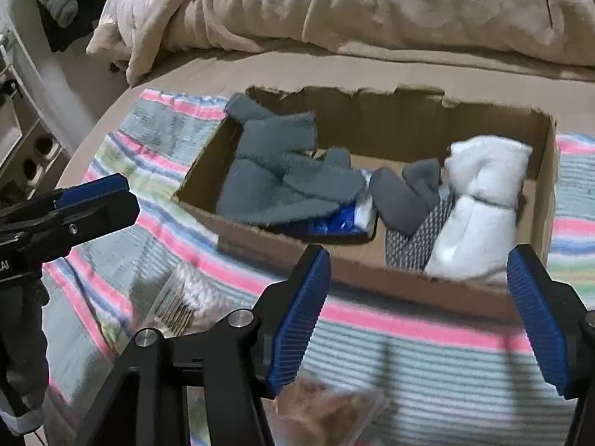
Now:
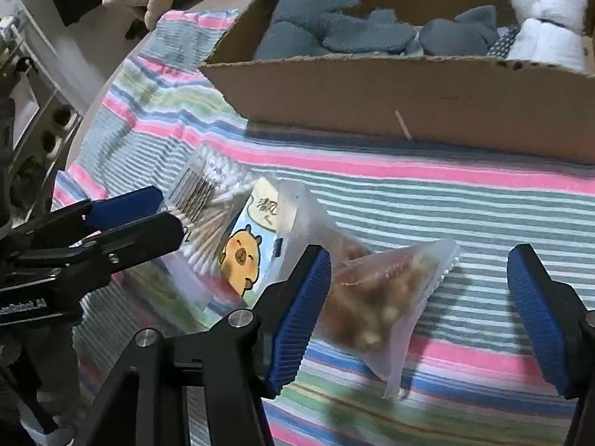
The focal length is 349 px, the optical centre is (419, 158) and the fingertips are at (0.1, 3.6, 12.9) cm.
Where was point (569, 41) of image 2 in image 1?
[499, 221]
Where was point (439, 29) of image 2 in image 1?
[386, 184]
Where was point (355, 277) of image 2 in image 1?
[309, 407]
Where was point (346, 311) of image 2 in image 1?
[304, 426]
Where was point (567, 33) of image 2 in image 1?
[498, 212]
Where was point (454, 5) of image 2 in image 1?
[406, 144]
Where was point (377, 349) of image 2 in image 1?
out of view
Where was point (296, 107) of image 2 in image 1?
[260, 248]
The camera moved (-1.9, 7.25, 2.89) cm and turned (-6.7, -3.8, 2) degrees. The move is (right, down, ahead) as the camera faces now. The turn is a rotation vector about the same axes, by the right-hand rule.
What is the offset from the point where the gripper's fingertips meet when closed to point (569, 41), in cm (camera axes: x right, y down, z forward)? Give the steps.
Match in image 1: (499, 221)
Lens distortion: too large to triangulate
Estimated depth ≈ 16.2 cm
Right of the camera ≈ 7.8 cm
Down from the camera ≈ -6.1 cm
Offset = (right, down, depth) - fingertips = (7.8, -6.1, 16.2) - (0.1, 3.6, 12.9) = (7.7, -9.7, 3.3) cm
Would closing now pinch that exact spot? no
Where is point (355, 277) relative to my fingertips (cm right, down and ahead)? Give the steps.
Match in image 1: (309, 407)
Lens distortion: too large to triangulate
Estimated depth ≈ 13.5 cm
Right of the camera ≈ -2.6 cm
Down from the camera ≈ 4.9 cm
Offset = (right, down, depth) - fingertips = (-2.6, 4.9, 13.5) - (0.1, 3.6, 12.9) = (-2.7, 1.3, 0.6) cm
Would closing now pinch that exact spot? maybe
